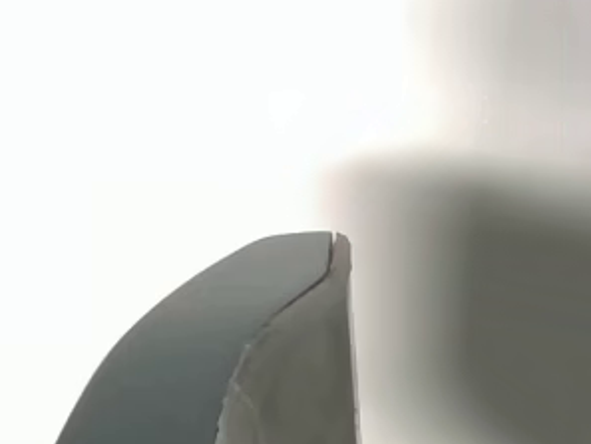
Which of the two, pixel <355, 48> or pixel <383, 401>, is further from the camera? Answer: Pixel <383, 401> is the more distant one.
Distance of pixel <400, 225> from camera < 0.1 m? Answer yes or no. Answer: no
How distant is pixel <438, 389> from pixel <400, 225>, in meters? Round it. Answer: Straight line: 0.06 m.
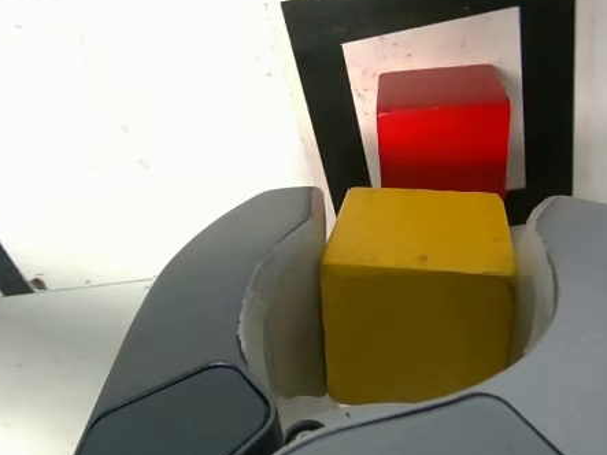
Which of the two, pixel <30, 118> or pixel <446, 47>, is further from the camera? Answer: Pixel <30, 118> is the more distant one.
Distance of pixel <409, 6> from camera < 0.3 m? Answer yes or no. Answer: yes
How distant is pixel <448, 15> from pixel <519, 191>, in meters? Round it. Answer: Straight line: 0.08 m.
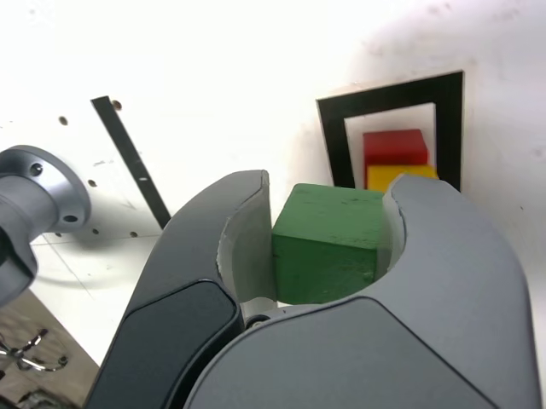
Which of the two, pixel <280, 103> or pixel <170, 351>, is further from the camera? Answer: Pixel <280, 103> is the more distant one.
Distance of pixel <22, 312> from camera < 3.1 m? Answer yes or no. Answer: yes
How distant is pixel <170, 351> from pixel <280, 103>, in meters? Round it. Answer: Straight line: 0.22 m.
